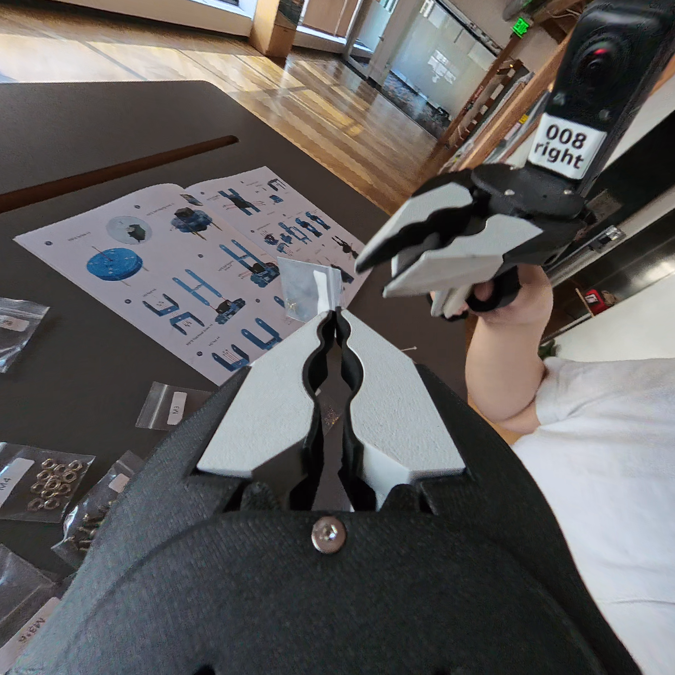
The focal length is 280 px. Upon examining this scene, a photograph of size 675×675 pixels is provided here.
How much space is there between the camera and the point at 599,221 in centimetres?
399.6

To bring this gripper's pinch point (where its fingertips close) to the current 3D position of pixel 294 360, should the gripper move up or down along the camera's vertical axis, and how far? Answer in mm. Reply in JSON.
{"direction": "down", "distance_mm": 22}

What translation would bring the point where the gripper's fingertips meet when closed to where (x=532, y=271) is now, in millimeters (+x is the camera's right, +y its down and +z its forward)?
(143, -34, 53)

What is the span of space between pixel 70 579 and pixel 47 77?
10.647 feet

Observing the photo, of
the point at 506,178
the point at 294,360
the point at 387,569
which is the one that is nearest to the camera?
the point at 387,569

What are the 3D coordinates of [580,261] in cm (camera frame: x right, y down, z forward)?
(371.8, -117.1, 433.7)

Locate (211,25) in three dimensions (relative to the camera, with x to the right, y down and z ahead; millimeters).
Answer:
(-1756, -4355, 3958)

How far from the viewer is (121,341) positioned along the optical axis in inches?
10.04

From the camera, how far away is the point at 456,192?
0.18 meters

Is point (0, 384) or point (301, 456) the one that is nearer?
point (301, 456)

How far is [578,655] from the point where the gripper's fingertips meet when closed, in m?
0.13

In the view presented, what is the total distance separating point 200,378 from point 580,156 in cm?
33.3

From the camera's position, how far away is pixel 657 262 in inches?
165.33

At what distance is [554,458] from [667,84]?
5.92 m

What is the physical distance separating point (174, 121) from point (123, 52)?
3.60 m

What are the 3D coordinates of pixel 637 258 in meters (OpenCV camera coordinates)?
(4.497, -1.188, 4.245)

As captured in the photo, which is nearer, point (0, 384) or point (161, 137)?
point (0, 384)

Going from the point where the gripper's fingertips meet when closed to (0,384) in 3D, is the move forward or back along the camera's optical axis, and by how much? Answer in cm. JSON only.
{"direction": "forward", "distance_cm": 4.8}

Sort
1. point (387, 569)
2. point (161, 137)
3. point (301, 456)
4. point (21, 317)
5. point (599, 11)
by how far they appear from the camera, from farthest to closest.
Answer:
point (161, 137) > point (21, 317) > point (599, 11) > point (301, 456) > point (387, 569)

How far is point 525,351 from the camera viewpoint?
28.8 centimetres

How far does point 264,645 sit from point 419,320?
1.663 feet

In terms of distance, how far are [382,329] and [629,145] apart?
5.23 metres

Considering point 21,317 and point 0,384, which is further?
point 21,317

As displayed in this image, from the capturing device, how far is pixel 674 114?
3.22 metres

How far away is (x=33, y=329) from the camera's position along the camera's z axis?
0.23m

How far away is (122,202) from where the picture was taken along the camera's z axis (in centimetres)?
32.6

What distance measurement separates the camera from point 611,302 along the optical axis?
2728 mm
